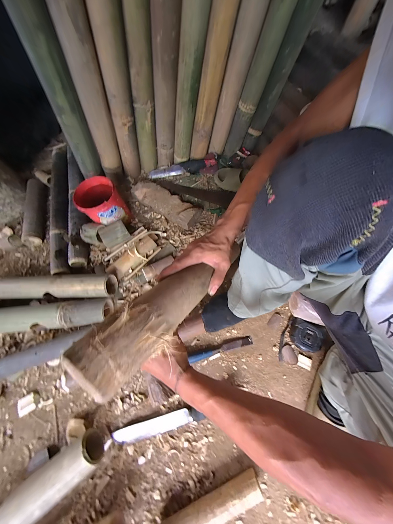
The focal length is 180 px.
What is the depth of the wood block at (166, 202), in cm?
73.4
